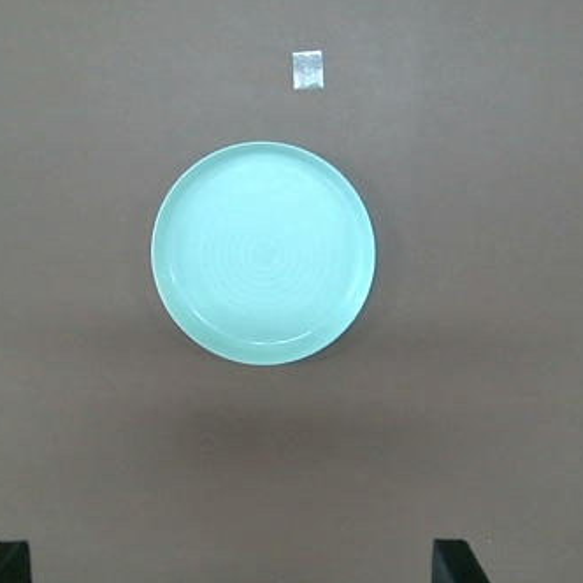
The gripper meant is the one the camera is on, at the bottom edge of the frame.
Straight-line distance, gripper fingertips to the green plate at pixel (264, 243)? In centimeters, please. Right now, the green plate at pixel (264, 243) is 41.8 cm from the gripper tips.
